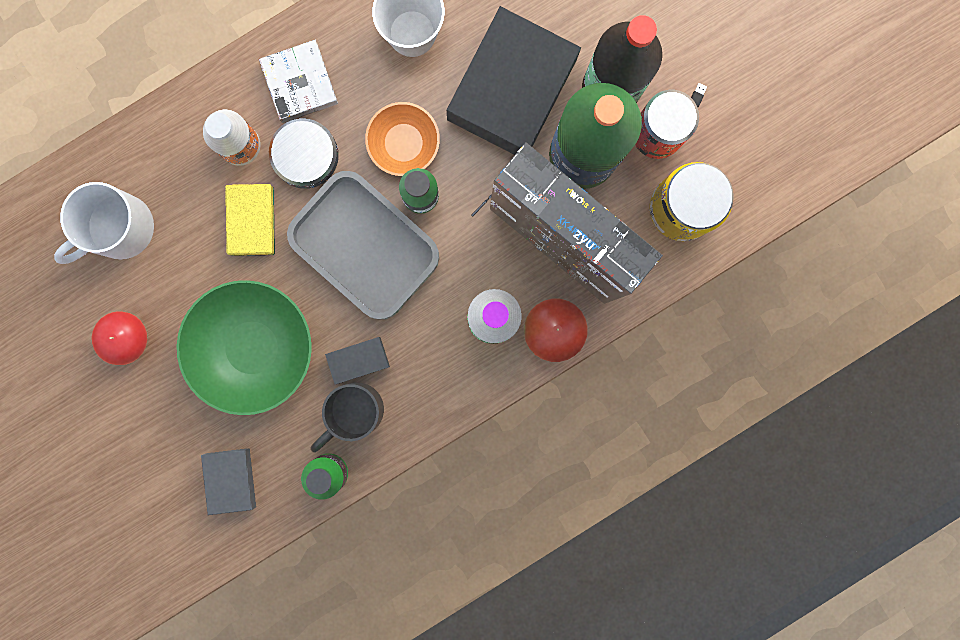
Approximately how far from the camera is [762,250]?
95.24 inches

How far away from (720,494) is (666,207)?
627mm

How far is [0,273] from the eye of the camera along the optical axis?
1662 mm

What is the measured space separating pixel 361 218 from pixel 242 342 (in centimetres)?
21.8

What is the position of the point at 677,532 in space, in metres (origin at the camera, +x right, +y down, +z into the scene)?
(0.293, 0.316, 1.940)

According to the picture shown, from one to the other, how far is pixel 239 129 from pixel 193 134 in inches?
5.49

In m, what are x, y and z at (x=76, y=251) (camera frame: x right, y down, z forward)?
(-0.504, -0.086, 1.632)

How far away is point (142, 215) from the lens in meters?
1.610

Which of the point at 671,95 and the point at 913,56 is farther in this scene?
the point at 913,56

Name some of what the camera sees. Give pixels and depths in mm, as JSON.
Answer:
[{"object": "mug", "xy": [104, 223], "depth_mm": 1661}]

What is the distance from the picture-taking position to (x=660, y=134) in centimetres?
155.1

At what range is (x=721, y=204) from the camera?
5.053 feet

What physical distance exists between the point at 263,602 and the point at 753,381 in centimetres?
98.9

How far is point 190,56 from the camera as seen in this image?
2.419 metres

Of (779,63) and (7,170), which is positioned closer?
(779,63)

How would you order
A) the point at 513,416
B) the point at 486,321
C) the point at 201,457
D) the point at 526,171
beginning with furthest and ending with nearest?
the point at 513,416 > the point at 201,457 > the point at 486,321 > the point at 526,171

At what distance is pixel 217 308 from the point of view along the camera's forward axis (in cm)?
164.1

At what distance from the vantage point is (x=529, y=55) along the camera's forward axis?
1602 millimetres
